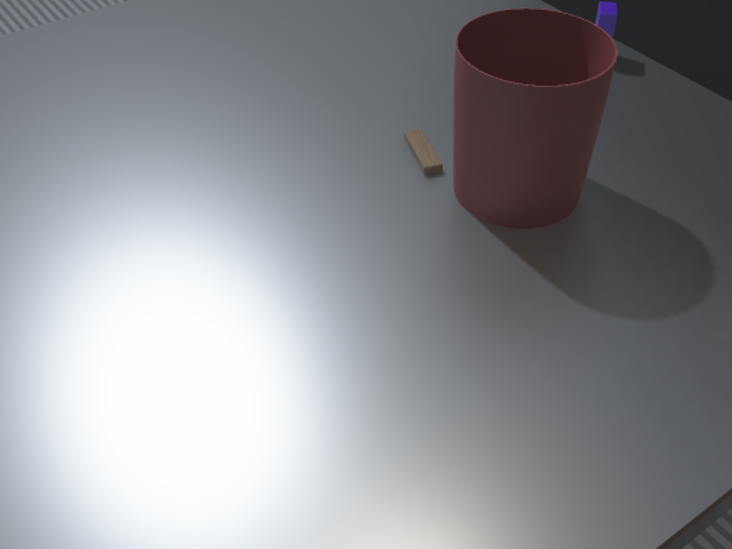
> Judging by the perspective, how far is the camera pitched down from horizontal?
43 degrees
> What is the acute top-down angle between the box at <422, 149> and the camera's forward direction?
15 degrees
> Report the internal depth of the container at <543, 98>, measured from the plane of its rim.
12.3 centimeters
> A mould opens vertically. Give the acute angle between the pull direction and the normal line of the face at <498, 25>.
89 degrees
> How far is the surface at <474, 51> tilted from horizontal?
89 degrees
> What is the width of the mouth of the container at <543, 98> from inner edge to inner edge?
11.1 centimeters
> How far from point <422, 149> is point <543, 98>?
16.5 centimeters
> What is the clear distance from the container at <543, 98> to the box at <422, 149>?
1.1 centimeters
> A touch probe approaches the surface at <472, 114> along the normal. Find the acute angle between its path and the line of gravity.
88 degrees
